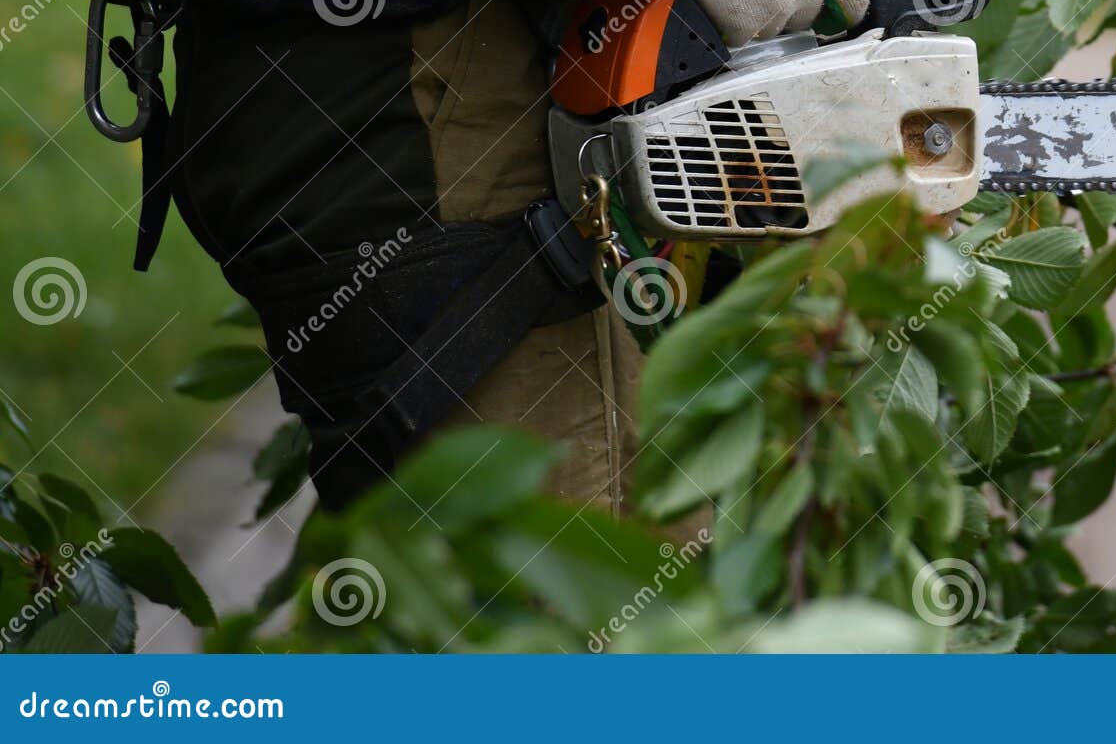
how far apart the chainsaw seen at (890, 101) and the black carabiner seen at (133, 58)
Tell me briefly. 1.6 feet or so.
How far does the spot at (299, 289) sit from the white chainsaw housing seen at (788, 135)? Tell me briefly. About 1.1 feet.
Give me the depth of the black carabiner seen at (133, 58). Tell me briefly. About 5.0 feet from the camera.
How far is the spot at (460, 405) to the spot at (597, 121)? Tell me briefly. My estimate is 0.7 feet.
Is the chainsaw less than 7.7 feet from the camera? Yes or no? Yes
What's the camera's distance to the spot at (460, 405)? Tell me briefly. Approximately 4.9 feet.
